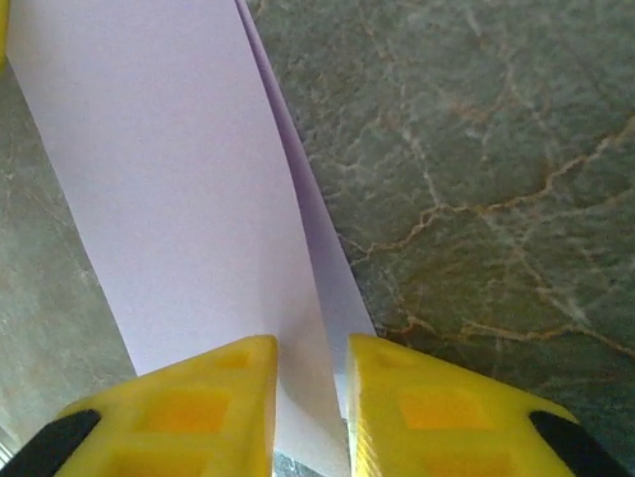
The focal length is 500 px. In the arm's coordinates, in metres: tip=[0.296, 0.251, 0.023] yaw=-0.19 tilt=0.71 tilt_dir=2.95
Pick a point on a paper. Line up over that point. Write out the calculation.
Paper: at (134, 62)
Going straight down, the gripper lands at: (333, 340)
Gap right in the image ≈ -0.054 m
Gap up in the image ≈ 0.046 m
Image right, in the arm's axes = (cos(yaw), sin(yaw)) = (cos(-0.19), sin(-0.19)) = (0.982, -0.189)
Image up, in the arm's axes = (-sin(yaw), cos(yaw)) = (0.189, 0.982)
Move = gap right × image right + gap up × image up = -0.054 × (0.982, -0.189) + 0.046 × (0.189, 0.982) = (-0.044, 0.055) m
New position = tip + move = (0.296, 0.251) + (-0.044, 0.055) = (0.252, 0.306) m
Distance to move = √((-0.044)² + 0.055²) = 0.070 m
Lined up before moving (within 0.02 m)? 0.070 ≥ 0.02, so no
